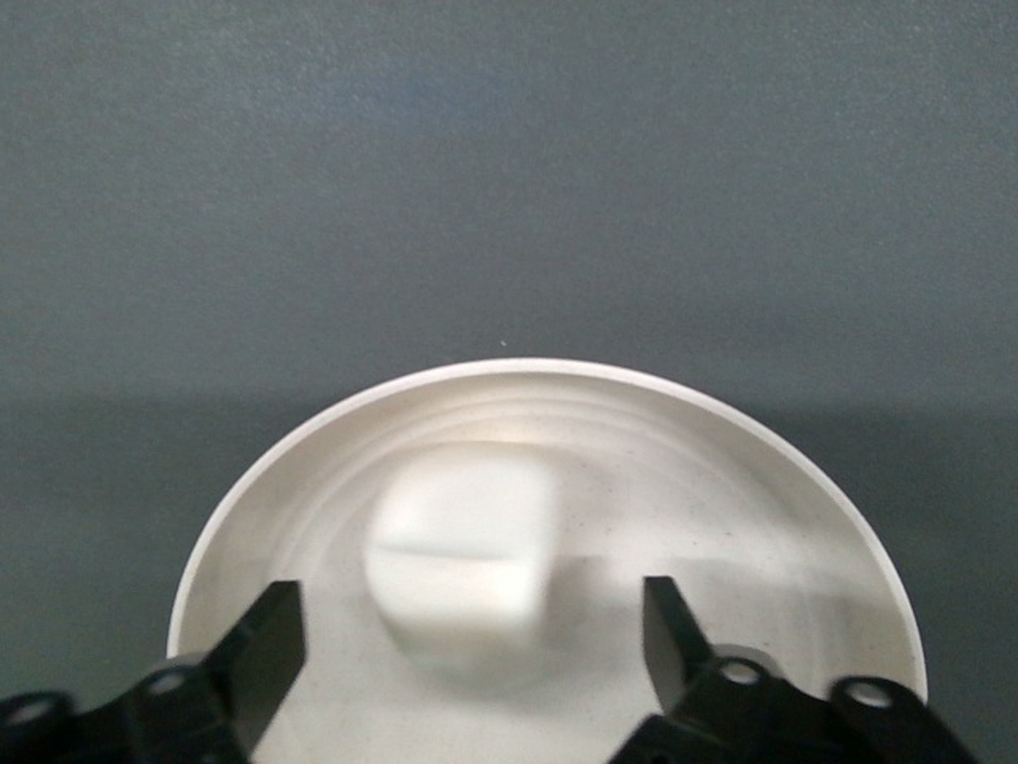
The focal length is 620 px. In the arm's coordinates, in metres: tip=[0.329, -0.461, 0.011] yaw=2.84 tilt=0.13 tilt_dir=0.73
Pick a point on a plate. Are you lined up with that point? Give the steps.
Plate: pixel (679, 489)
Going straight down, the gripper lands at: (475, 622)
Gap right in the image ~ 0.056 m
Gap up in the image ~ 0.033 m
Image right, in the arm's axes = (cos(yaw), sin(yaw)) = (cos(2.84), sin(2.84)) = (-0.955, 0.297)
Image up, in the arm's axes = (-sin(yaw), cos(yaw)) = (-0.297, -0.955)
Move = gap right * image right + gap up * image up = 0.056 * (-0.955, 0.297) + 0.033 * (-0.297, -0.955) = (-0.063, -0.015) m
Goal = tip + move = (0.329, -0.461) + (-0.063, -0.015) = (0.266, -0.476) m
Length of the move = sqrt((-0.063)**2 + (-0.015)**2) = 0.065 m
Lined up (within 0.02 m)? 0.065 >= 0.02, so no
